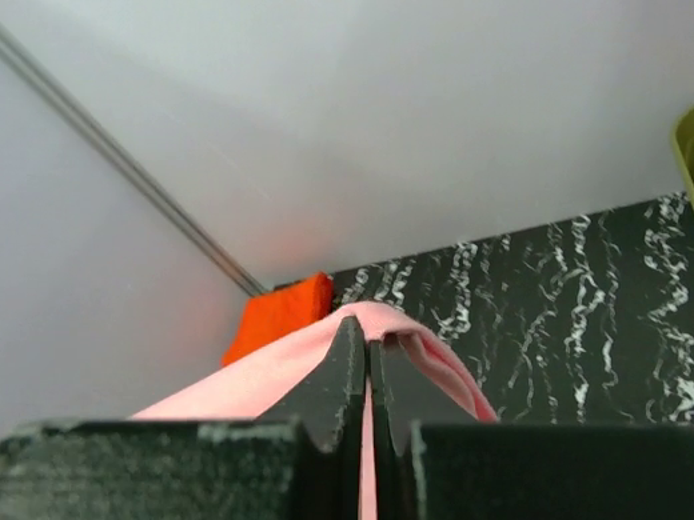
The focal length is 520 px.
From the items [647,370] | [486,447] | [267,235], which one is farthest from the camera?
[267,235]

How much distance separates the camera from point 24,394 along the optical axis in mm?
858

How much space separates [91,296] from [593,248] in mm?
881

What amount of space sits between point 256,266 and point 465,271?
516 millimetres

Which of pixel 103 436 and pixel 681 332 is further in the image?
pixel 681 332

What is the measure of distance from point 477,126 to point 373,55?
0.633 ft

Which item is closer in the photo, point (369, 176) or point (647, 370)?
point (647, 370)

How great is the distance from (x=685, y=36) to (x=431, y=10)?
0.322 metres

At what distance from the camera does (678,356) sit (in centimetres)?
63.1

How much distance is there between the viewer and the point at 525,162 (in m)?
0.834

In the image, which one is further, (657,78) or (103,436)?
(657,78)

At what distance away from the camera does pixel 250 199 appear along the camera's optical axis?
3.505 feet

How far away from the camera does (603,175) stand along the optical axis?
0.815 m

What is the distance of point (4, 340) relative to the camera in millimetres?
849

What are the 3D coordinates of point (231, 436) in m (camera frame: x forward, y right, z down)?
(0.034, -0.008, 0.012)

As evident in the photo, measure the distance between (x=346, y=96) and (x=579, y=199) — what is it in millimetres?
425

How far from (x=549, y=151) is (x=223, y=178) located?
60.9 cm

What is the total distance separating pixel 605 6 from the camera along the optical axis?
0.631 m

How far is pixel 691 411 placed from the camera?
0.583 metres

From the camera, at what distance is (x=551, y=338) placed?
2.477 feet

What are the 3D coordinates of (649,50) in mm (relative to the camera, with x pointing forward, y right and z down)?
(654, 393, -273)

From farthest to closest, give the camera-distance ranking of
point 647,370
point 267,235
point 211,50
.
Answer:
point 267,235 > point 211,50 > point 647,370

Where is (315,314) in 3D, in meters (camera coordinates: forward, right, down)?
(1.054, -0.062, 0.108)
